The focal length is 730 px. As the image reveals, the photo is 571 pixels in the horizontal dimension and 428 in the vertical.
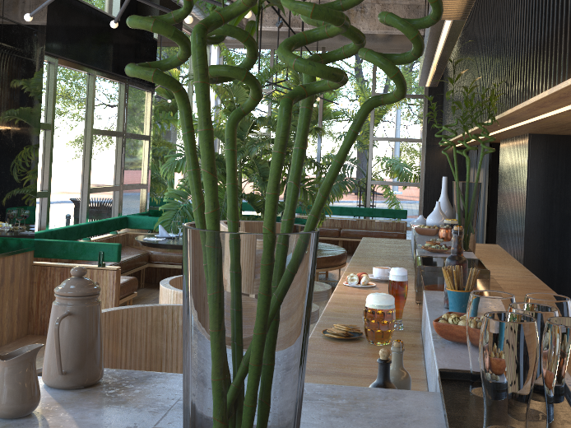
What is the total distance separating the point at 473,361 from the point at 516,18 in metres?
3.62

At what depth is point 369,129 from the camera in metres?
13.4

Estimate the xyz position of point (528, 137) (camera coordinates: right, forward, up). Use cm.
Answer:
(235, 688, 74)

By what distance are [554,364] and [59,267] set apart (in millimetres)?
6044

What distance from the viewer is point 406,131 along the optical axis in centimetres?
1330

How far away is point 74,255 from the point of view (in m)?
6.77

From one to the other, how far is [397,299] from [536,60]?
6.03ft

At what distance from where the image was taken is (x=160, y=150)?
10017mm

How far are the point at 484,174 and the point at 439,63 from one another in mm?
5718

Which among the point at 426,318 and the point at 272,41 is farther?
the point at 272,41

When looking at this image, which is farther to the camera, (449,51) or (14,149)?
(14,149)

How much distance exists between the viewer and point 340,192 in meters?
13.6

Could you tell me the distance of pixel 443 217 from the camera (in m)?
4.96

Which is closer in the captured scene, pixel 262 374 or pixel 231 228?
pixel 262 374

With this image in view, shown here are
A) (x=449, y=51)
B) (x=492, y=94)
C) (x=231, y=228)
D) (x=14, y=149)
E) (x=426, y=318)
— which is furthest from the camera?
(x=14, y=149)

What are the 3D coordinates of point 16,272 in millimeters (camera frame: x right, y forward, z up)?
(-2302, 6555, -486)

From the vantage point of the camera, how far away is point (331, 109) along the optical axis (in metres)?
13.5

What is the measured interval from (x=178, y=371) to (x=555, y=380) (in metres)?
1.75

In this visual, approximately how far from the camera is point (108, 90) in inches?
363

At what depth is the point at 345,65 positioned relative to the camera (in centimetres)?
1340

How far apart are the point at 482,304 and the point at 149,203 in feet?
28.0

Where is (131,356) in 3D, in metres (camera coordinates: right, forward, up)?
(-0.54, 2.70, -0.50)

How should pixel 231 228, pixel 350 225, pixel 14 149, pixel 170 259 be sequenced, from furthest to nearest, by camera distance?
pixel 350 225 → pixel 170 259 → pixel 14 149 → pixel 231 228
